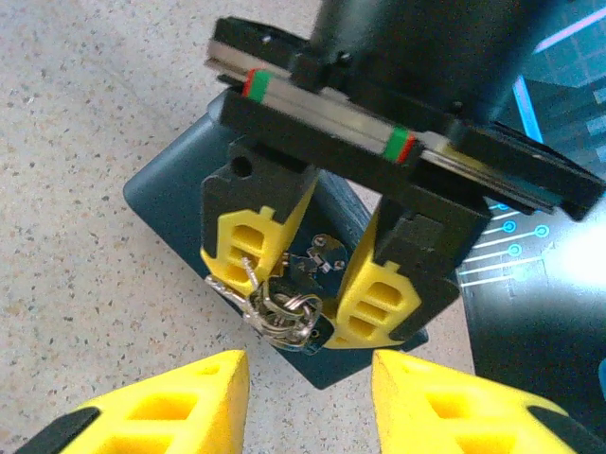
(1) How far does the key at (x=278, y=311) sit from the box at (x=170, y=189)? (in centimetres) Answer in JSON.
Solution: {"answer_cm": 8.6}
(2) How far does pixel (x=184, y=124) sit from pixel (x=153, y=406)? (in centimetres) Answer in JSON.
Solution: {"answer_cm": 24.9}
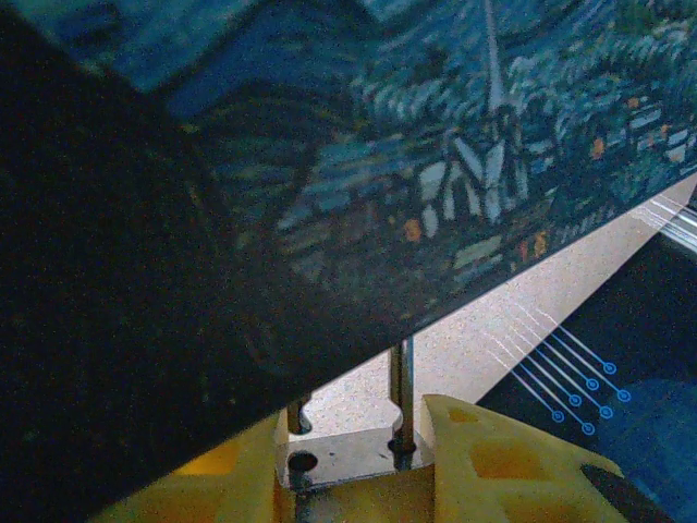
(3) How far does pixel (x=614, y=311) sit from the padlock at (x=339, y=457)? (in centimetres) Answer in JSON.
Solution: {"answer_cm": 75.3}
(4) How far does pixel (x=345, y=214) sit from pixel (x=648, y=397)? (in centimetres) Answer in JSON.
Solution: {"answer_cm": 76.4}
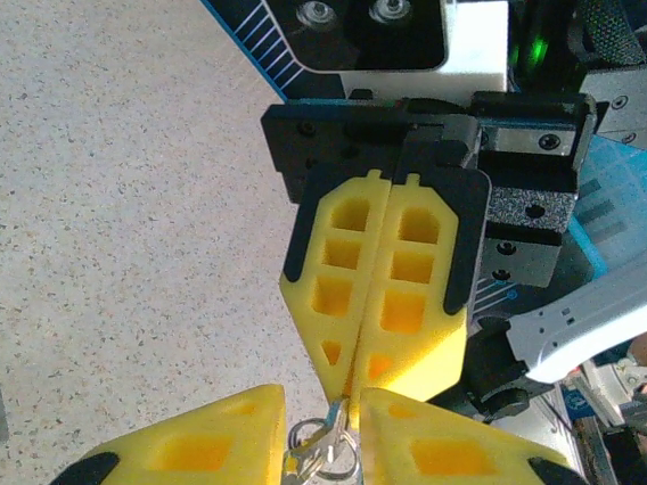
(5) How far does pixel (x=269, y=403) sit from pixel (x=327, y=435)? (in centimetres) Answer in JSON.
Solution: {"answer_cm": 2.9}
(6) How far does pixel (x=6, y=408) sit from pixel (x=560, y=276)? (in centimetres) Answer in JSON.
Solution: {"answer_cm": 80.3}
